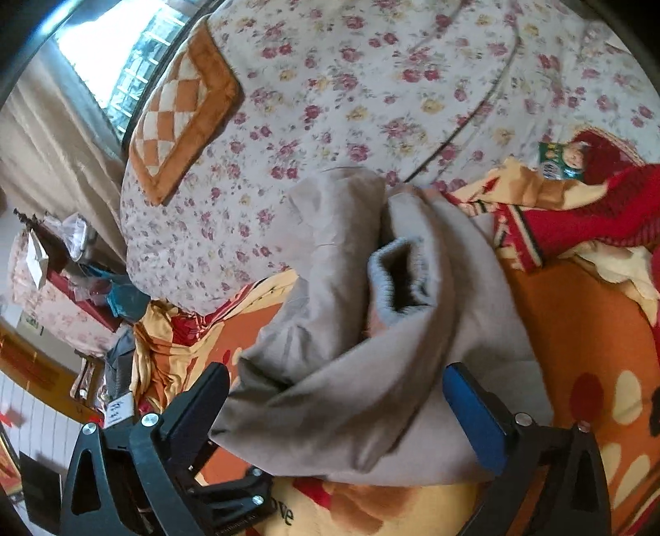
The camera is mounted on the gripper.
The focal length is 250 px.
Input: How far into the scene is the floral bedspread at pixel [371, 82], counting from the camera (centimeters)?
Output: 25.9 cm
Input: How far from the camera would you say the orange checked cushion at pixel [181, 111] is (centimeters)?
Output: 33.4 cm
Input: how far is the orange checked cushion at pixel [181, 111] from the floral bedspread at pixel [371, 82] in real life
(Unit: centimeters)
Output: 35.9 cm
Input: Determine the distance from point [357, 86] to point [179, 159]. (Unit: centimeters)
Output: 38.2 cm
